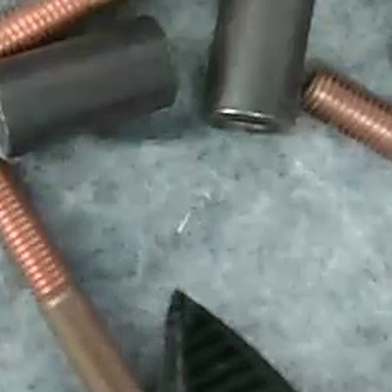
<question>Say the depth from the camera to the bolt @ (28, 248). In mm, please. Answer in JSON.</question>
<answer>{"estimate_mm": 138}</answer>
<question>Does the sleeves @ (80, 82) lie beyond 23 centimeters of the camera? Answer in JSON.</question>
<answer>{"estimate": false}</answer>
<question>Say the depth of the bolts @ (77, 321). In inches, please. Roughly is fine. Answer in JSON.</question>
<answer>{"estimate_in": 5}</answer>
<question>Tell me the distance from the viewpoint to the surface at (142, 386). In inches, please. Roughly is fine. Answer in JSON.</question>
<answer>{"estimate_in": 6}</answer>
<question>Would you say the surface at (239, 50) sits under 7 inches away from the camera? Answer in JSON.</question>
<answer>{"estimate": true}</answer>
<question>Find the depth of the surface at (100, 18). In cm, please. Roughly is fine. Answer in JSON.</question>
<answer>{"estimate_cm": 15}</answer>
